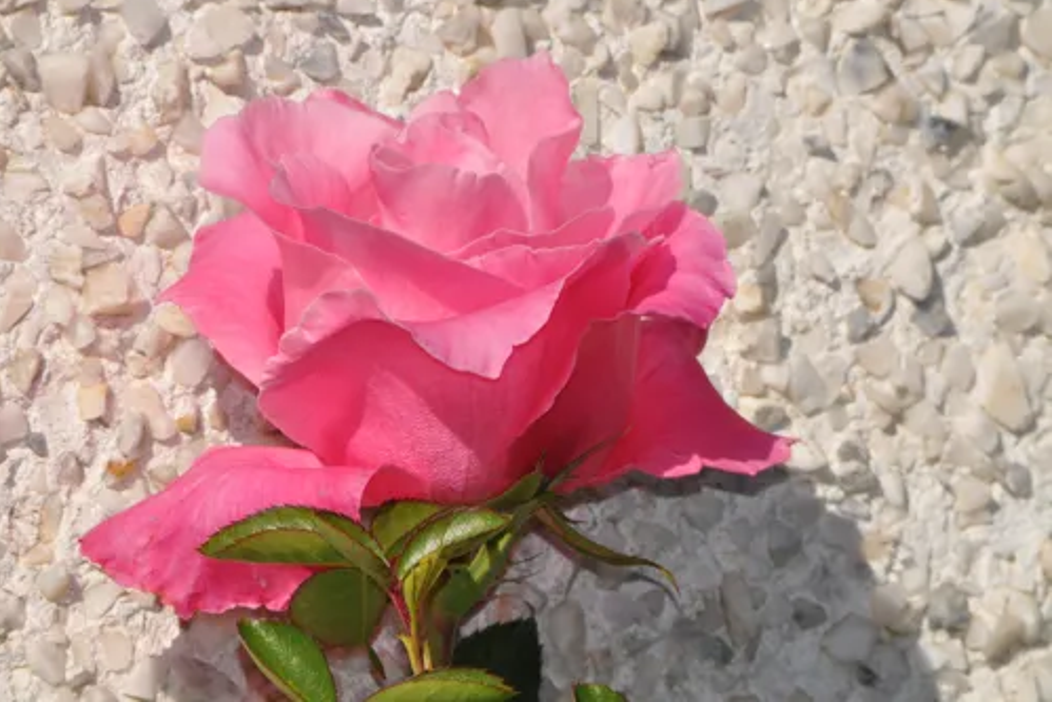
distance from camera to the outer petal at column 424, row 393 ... 35.3 centimeters
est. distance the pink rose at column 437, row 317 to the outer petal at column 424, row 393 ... 1.3 centimeters
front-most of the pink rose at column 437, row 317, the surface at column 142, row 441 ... the pink rose at column 437, row 317
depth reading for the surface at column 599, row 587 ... 42.4 centimeters
